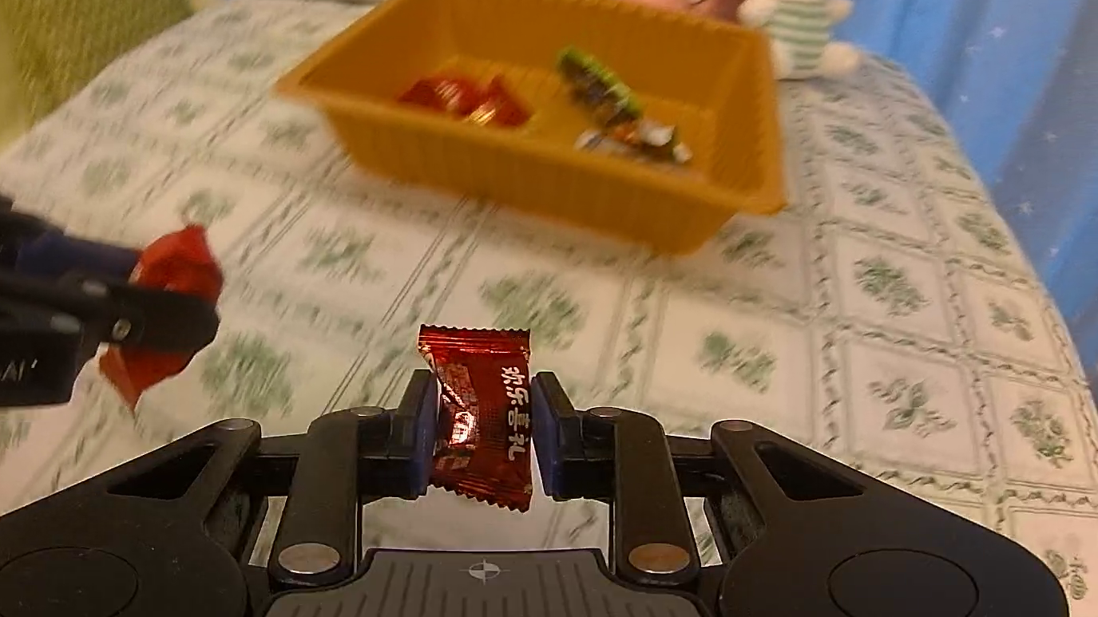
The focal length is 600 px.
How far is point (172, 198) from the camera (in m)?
0.337
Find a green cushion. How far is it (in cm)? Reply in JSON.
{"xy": [69, 17], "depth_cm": 93.7}
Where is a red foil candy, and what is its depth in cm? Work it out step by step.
Position in the image: (482, 366)
Edges: (473, 330), (478, 500)
Apparent size = √((478 - 473)² + (500 - 330)²) = 170 px
Real size ≈ 4.2 cm
Depth = focal length × real size / apparent size = 600 × 4.2 / 170 = 14.8 cm
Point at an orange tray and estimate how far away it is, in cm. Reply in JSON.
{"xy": [704, 78], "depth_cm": 40.6}
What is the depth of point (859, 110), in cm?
46.4
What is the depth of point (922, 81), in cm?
62.1
